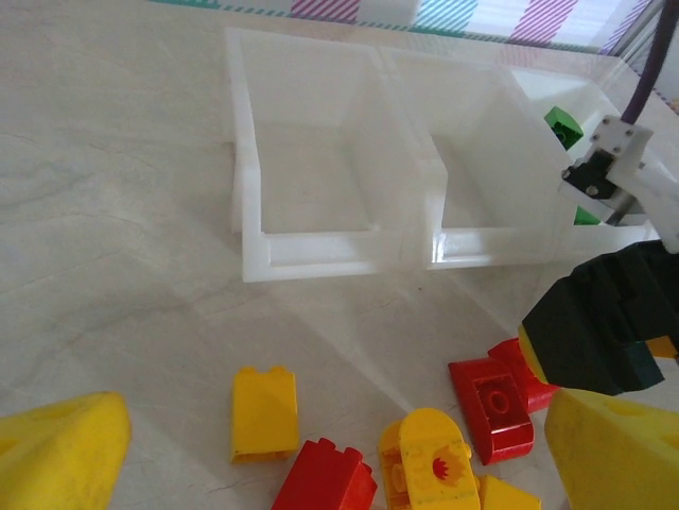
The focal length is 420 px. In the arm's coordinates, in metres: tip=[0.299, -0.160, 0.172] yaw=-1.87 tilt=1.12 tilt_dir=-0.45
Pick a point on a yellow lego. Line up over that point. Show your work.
Yellow lego: at (265, 430)
Going straight down, the gripper lands at: (250, 500)
Offset right in the image ≈ 0.000 m
Offset up in the image ≈ 0.026 m
Image right, in the arm's axes = (cos(yaw), sin(yaw)) = (cos(-1.87), sin(-1.87)) = (-0.295, -0.956)
Image up, in the arm's axes = (-sin(yaw), cos(yaw)) = (0.956, -0.295)
Move = offset right × image right + offset up × image up = 0.000 × (-0.295, -0.956) + 0.026 × (0.956, -0.295) = (0.025, -0.008) m
New position = tip + move = (0.299, -0.160) + (0.025, -0.008) = (0.324, -0.168) m
Distance to move = √(0.025² + (-0.008)²) = 0.026 m
Already lined up (within 0.02 m)? 0.026 ≥ 0.02, so no
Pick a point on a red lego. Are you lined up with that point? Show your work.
Red lego: at (495, 417)
Going straight down, the gripper lands at: (250, 500)
Offset right in the image ≈ 0.138 m
Offset up in the image ≈ 0.044 m
Image right, in the arm's axes = (cos(yaw), sin(yaw)) = (cos(-1.87), sin(-1.87)) = (-0.295, -0.956)
Image up, in the arm's axes = (-sin(yaw), cos(yaw)) = (0.956, -0.295)
Move = offset right × image right + offset up × image up = 0.138 × (-0.295, -0.956) + 0.044 × (0.956, -0.295) = (0.001, -0.145) m
New position = tip + move = (0.299, -0.160) + (0.001, -0.145) = (0.300, -0.305) m
Distance to move = √(0.001² + (-0.145)²) = 0.145 m
Lined up (within 0.02 m)? 0.145 ≥ 0.02, so no
